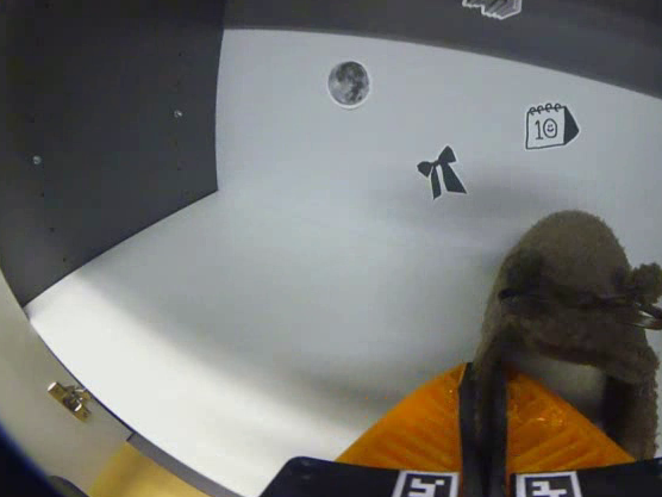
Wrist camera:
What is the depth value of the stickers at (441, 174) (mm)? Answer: 290 millimeters
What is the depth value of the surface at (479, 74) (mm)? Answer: 236 millimeters
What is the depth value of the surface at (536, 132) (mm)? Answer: 236 millimeters
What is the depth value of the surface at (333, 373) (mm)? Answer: 228 millimeters
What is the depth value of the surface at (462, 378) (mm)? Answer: 131 millimeters
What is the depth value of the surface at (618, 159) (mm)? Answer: 211 millimeters
